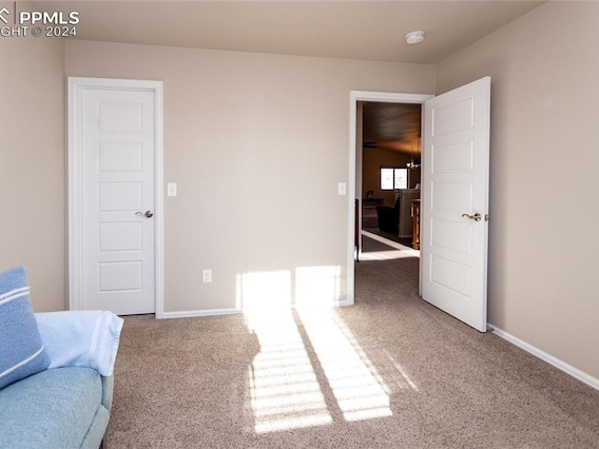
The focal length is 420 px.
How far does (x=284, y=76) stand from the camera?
376 cm

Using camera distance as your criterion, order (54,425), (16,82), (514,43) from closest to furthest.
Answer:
(54,425) < (16,82) < (514,43)

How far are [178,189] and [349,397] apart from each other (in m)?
2.24

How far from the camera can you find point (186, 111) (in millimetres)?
3559

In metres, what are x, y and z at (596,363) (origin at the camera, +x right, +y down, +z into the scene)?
(1.72, 0.80, 2.48)

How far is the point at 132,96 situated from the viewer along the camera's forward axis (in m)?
3.53

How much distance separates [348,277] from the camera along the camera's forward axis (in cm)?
405

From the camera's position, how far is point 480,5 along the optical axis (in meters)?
2.81

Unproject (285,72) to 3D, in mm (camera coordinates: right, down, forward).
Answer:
(-131, -1379, 3757)

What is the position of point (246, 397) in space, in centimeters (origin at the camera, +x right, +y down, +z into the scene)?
(-29, 96, 228)

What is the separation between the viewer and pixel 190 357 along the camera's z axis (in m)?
2.79

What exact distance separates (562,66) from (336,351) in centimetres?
236

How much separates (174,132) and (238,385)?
219cm

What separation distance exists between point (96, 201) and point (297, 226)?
1.78 m

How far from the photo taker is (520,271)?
3.08 m

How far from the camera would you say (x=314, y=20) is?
3.01 m

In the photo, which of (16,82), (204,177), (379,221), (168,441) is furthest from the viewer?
(379,221)

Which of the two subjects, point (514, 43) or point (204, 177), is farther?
point (204, 177)

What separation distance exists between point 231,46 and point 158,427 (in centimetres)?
293

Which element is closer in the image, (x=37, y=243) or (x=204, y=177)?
(x=37, y=243)

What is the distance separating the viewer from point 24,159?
103 inches

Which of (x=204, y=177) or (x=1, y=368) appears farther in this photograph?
(x=204, y=177)

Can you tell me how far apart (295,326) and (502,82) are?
2.50 meters
